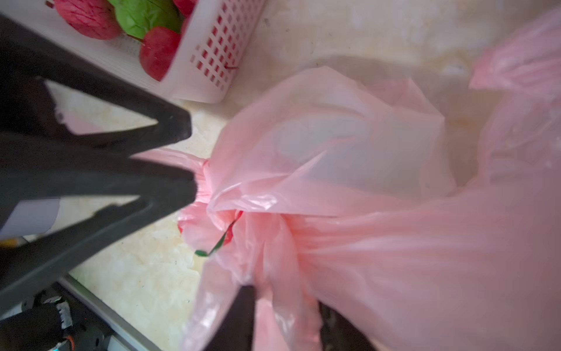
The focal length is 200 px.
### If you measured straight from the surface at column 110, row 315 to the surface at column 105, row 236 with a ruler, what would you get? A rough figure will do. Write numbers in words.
Thirty-three centimetres

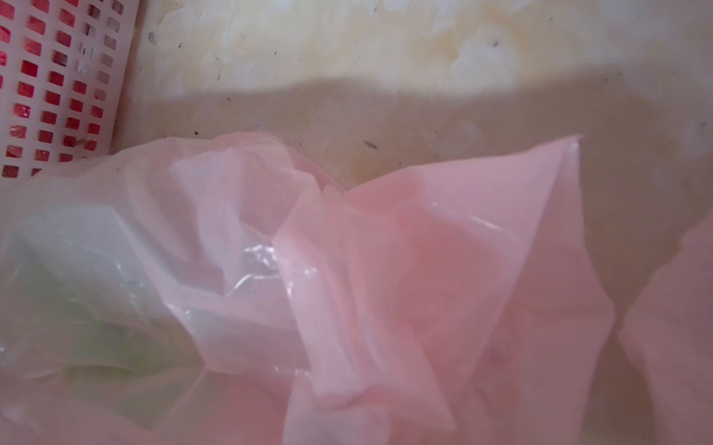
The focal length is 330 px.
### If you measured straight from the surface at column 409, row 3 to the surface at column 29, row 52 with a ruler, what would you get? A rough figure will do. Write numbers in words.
Nineteen centimetres

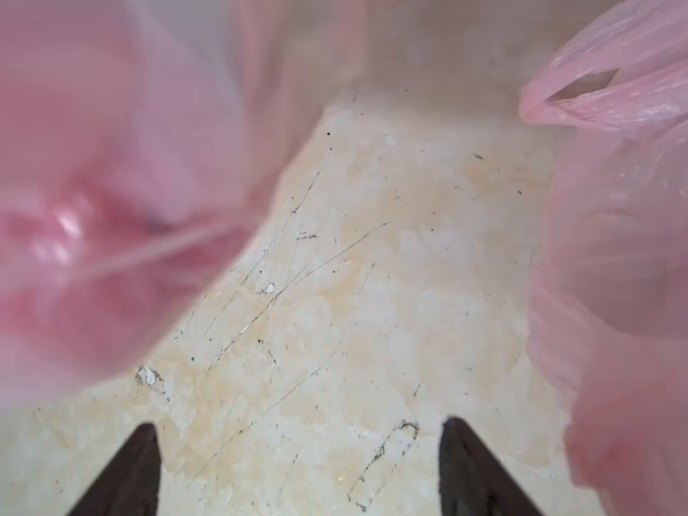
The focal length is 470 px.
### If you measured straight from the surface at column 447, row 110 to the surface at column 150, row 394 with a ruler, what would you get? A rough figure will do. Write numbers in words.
Thirty centimetres

